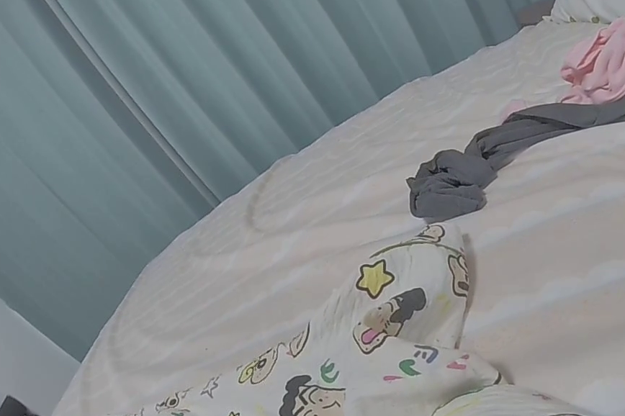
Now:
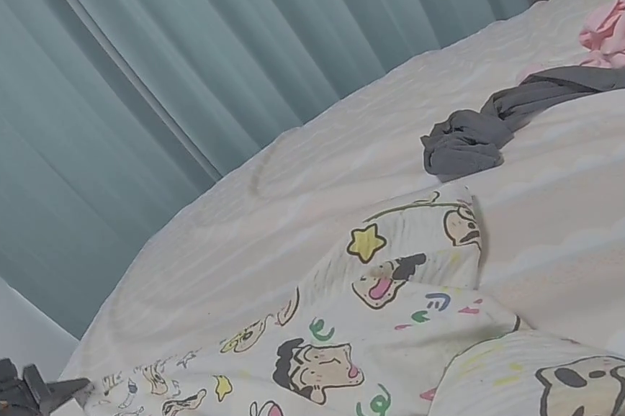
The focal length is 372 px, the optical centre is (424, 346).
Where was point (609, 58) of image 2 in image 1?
[590, 94]
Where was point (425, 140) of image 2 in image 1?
[411, 182]
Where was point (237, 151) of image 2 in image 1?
[234, 176]
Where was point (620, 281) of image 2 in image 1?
[591, 333]
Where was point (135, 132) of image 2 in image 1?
[133, 158]
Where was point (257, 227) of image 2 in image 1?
[252, 261]
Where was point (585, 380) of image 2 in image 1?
out of view
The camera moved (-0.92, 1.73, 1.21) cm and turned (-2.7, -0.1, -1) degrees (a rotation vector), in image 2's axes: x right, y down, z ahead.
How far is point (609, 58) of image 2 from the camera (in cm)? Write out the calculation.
Same point in image 1: (590, 94)
Lens distortion: too large to triangulate
Estimated depth ≈ 26.8 cm
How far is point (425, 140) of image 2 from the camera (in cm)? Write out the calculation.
Same point in image 1: (411, 182)
Lens distortion: too large to triangulate
Estimated depth ≈ 30.5 cm
